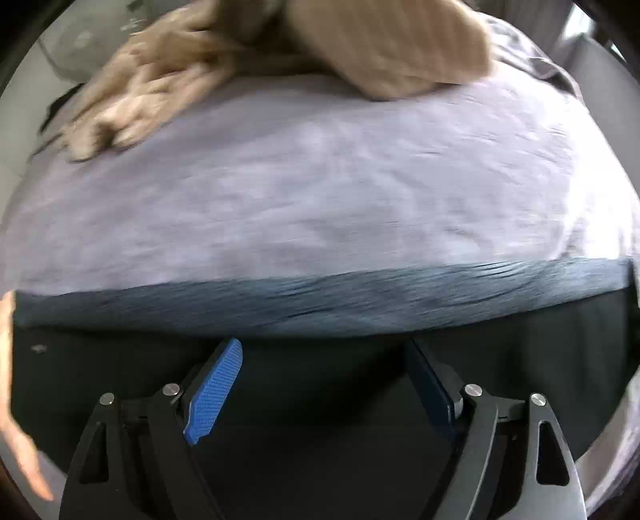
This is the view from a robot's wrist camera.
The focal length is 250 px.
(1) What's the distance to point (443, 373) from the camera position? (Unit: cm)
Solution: About 8.1 centimeters
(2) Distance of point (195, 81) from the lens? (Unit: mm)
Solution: About 206 millimeters
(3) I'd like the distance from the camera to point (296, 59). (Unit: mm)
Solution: About 195 millimeters
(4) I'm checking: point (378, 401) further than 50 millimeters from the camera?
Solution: Yes
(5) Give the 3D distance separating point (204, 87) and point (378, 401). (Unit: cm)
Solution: About 34.8 centimeters
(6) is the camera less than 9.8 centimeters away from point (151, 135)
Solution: No
